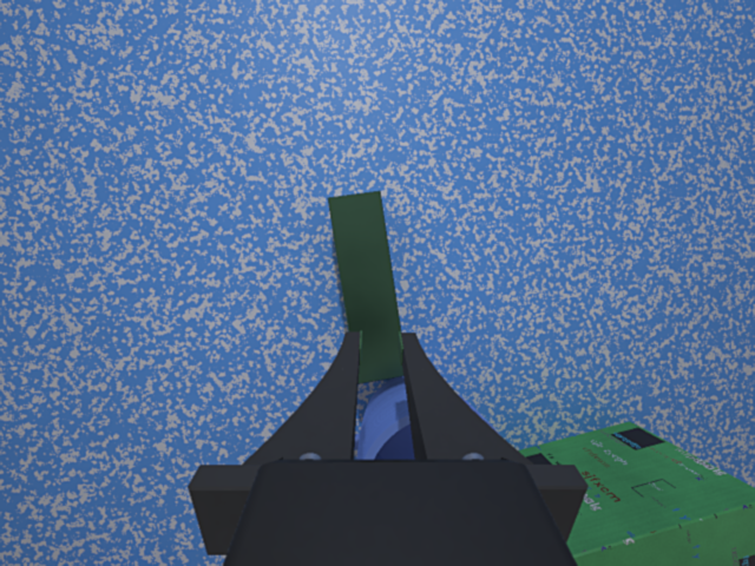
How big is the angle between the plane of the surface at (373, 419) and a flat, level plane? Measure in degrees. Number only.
86
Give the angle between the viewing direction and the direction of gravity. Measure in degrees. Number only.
5
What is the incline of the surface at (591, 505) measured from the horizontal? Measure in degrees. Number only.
90
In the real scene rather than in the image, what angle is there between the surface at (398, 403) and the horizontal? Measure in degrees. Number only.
88
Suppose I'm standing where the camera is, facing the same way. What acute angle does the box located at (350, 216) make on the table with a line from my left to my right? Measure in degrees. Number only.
81
